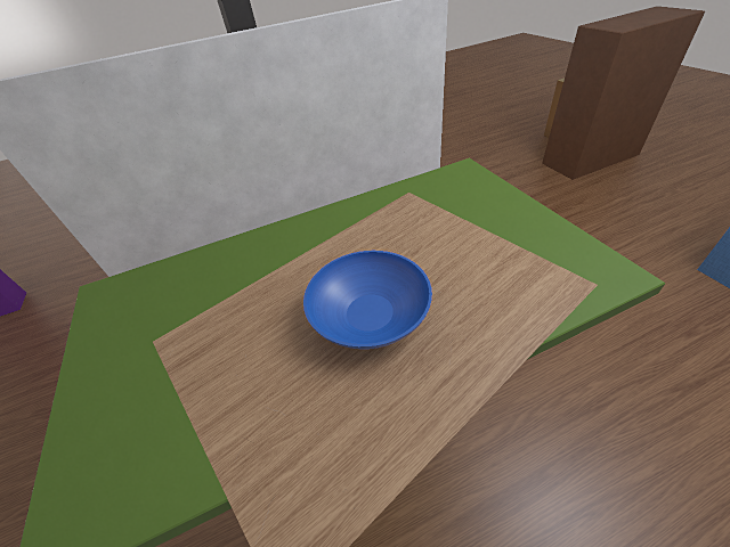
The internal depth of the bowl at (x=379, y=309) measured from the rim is 0.049 m.
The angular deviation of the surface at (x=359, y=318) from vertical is 90°.
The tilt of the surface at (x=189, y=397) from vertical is 90°.
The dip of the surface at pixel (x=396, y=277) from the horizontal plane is 36°.
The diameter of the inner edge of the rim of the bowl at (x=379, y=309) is 0.196 m.
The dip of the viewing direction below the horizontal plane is 44°.
